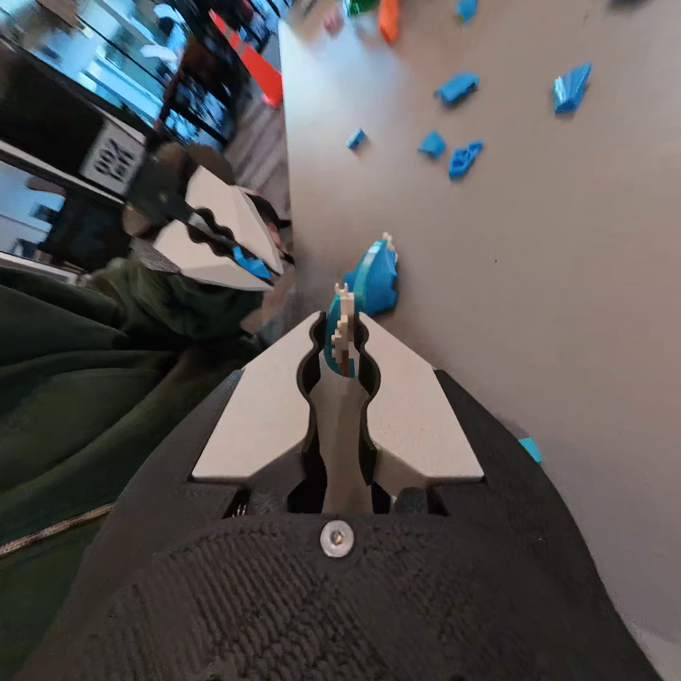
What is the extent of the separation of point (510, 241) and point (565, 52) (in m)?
0.100

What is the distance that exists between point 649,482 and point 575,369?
37 mm

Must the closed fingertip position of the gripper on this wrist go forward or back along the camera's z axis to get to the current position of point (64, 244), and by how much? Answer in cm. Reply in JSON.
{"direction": "forward", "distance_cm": 126.3}

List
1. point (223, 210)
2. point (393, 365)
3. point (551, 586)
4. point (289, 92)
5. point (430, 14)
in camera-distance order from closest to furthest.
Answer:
point (551, 586) → point (393, 365) → point (223, 210) → point (430, 14) → point (289, 92)

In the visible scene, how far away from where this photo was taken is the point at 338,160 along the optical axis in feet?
0.879

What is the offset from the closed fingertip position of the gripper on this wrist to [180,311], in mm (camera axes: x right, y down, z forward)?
(-161, -16, 134)

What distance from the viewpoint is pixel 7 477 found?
0.599 feet

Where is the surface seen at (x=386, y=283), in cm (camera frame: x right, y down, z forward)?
(2.6, -3.2, 16.2)

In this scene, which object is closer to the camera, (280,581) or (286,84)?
(280,581)

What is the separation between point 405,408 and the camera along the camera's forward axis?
81 millimetres

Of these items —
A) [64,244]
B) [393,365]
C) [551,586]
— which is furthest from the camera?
[64,244]

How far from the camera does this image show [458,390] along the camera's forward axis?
0.285 ft

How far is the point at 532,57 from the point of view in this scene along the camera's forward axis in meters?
0.153

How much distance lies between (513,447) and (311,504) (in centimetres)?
13.7

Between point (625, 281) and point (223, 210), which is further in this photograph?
point (223, 210)

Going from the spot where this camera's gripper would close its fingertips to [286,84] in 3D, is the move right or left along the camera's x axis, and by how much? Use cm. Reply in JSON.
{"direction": "left", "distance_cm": 8.5}

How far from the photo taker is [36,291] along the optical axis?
0.259 m

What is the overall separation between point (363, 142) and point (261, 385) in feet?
0.808

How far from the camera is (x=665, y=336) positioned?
0.090m

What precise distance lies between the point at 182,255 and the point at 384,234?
126 mm

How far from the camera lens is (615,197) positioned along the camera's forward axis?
0.110 m

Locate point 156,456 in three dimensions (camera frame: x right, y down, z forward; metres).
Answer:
(-0.044, 0.028, 0.069)

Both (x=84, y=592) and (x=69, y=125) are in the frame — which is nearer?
(x=84, y=592)

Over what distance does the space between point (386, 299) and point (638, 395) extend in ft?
0.355

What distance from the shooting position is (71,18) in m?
3.273

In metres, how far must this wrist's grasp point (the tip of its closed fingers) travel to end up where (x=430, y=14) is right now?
0.270

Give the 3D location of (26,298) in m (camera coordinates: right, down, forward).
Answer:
(-0.254, -0.034, 0.231)
